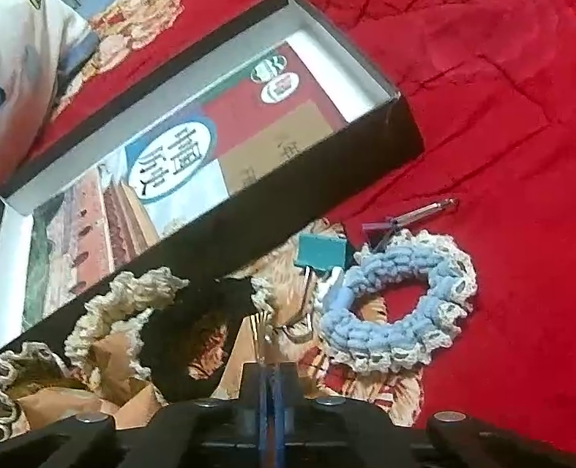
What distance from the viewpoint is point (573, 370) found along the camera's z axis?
16.1 cm

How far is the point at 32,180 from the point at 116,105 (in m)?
0.11

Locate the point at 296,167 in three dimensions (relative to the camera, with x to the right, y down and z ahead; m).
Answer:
(0.004, -0.033, 0.265)

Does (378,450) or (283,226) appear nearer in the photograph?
(378,450)

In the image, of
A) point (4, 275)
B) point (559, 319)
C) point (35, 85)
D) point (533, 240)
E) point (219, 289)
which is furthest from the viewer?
point (35, 85)

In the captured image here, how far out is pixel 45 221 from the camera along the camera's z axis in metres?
0.44

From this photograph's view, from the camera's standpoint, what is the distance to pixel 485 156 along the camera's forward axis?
251 mm

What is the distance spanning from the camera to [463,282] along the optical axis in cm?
19.3

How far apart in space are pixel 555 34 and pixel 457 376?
21.7 centimetres

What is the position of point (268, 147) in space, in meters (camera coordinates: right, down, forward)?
(-0.012, -0.055, 0.345)

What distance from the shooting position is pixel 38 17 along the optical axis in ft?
2.06

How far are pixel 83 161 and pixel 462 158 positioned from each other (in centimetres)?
33.3

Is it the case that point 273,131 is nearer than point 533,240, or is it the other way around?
point 533,240

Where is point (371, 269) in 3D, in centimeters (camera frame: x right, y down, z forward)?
(3.6, 1.5, 23.3)

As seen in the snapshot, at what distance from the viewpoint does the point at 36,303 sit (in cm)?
37.0

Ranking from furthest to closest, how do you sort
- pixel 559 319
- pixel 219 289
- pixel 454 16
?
pixel 454 16
pixel 219 289
pixel 559 319

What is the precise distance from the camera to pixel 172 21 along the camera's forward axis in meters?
0.62

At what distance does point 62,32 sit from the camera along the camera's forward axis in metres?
0.68

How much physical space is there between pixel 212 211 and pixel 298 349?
3.18 inches

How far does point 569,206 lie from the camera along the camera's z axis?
8.14 inches

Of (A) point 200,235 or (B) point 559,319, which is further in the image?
(A) point 200,235

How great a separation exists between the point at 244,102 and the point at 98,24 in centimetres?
54.2

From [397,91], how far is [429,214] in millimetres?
65
